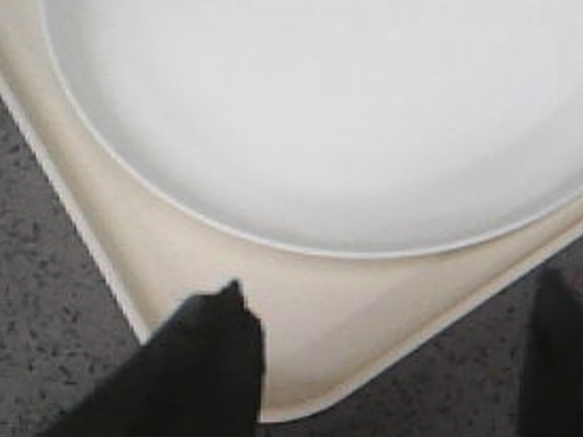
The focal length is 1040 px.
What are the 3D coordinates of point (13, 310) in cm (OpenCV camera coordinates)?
(-7.1, 2.3, 27.9)

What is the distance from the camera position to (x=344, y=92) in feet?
0.940

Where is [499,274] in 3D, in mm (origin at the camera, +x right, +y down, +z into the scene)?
(53, 14, 263)

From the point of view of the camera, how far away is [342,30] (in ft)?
0.960

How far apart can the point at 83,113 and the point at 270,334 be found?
7.4 centimetres

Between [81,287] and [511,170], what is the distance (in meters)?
0.117

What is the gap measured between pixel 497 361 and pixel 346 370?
0.037 m

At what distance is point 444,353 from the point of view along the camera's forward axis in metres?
0.261

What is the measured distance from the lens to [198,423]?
104mm

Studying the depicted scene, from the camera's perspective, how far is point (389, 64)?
11.31 inches

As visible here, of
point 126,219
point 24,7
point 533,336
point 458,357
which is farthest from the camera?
point 24,7

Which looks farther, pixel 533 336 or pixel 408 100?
pixel 408 100

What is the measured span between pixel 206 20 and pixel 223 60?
0.57 inches

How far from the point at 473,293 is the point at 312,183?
5.2 centimetres

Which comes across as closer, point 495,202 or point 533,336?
point 533,336

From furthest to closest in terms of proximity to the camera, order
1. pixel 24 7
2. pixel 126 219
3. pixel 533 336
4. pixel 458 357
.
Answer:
pixel 24 7, pixel 126 219, pixel 458 357, pixel 533 336

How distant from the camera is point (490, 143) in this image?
0.276 meters

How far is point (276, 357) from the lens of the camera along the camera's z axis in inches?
10.42

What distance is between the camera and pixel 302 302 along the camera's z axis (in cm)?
26.9

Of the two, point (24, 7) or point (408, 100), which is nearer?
point (408, 100)

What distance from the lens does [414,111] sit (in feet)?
0.925

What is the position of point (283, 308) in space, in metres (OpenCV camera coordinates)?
(-0.002, 0.023, 0.269)

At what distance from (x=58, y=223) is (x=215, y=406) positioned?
186mm
